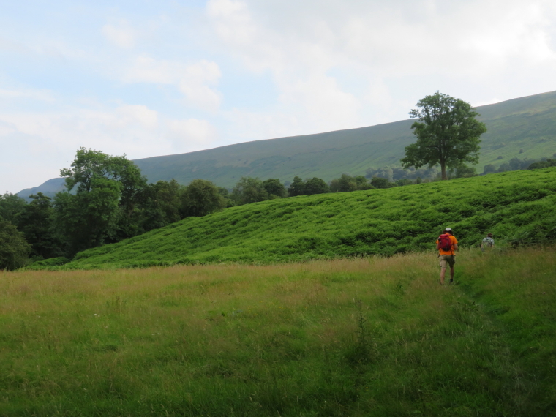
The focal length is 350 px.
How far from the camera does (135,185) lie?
220 feet

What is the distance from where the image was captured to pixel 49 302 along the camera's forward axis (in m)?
12.0

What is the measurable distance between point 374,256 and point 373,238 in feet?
17.6

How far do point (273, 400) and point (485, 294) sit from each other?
7234 millimetres

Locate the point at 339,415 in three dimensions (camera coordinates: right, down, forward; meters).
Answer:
(0.91, 3.05, 5.18)

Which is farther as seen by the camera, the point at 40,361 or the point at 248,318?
the point at 248,318

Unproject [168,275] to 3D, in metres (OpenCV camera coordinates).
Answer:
(-5.52, 3.38, 17.69)

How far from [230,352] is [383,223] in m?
24.3

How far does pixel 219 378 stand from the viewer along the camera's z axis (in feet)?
20.4

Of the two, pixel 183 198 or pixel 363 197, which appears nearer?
pixel 363 197

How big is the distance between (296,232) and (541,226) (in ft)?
64.1

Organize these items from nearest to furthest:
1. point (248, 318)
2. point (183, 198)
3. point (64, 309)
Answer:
point (248, 318) < point (64, 309) < point (183, 198)

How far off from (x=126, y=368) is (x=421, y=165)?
55747mm

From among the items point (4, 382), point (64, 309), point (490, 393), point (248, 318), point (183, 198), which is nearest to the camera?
point (490, 393)

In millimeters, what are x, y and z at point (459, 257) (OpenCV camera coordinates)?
(8178, 2197, 15844)

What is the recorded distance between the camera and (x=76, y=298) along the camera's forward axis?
12703 mm

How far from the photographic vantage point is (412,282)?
11.7m

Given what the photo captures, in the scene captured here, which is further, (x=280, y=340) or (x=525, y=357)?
(x=280, y=340)

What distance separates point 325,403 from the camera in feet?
17.7

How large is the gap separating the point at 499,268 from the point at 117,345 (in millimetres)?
11392

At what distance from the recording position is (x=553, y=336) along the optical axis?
632cm

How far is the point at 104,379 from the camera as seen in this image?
6.35 meters

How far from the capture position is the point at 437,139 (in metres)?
53.1
